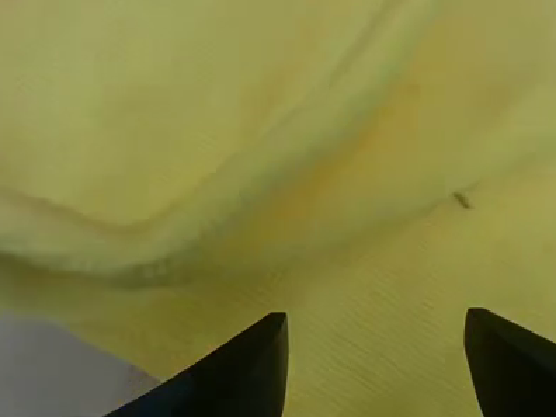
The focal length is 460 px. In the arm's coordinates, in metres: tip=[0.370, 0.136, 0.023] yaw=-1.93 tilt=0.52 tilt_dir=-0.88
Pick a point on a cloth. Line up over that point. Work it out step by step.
Cloth: pixel (177, 163)
Where the gripper would land: (349, 325)
Offset right in the image ≈ -0.048 m
Offset up in the image ≈ 0.044 m
Image right, in the arm's axes = (cos(yaw), sin(yaw)) = (cos(-1.93), sin(-1.93)) = (-0.352, -0.936)
Image up, in the arm's axes = (-sin(yaw), cos(yaw)) = (0.936, -0.352)
Move = offset right × image right + offset up × image up = -0.048 × (-0.352, -0.936) + 0.044 × (0.936, -0.352) = (0.058, 0.029) m
Goal = tip + move = (0.370, 0.136) + (0.058, 0.029) = (0.428, 0.165) m
Length of the move = √(0.058² + 0.029²) = 0.065 m
Lined up to begin with (within 0.02 m)? 0.065 ≥ 0.02, so no
